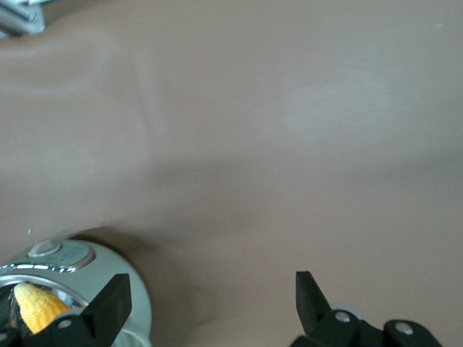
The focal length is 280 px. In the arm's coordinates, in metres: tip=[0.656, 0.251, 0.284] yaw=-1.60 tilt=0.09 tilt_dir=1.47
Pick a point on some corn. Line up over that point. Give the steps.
Corn: pixel (39, 305)
Where the gripper would land: (241, 192)
Error right in the picture: about -0.252 m
Error up in the picture: about -0.122 m
Picture right, in the arm's axes = (cos(yaw), sin(yaw)) = (cos(-1.60), sin(-1.60)) = (-0.029, -1.000)
Picture up, in the arm's axes = (-sin(yaw), cos(yaw)) = (1.000, -0.029)
Move = error right * picture right + error up * picture up = -0.252 * (-0.029, -1.000) + (-0.122) * (1.000, -0.029) = (-0.115, 0.256) m
Target = tip + move = (0.656, 0.251) + (-0.115, 0.256) = (0.541, 0.507) m
Distance to move = sqrt((-0.115)^2 + 0.256^2) = 0.281 m
Lined up to begin with (within 0.02 m)? 0.281 >= 0.02, so no
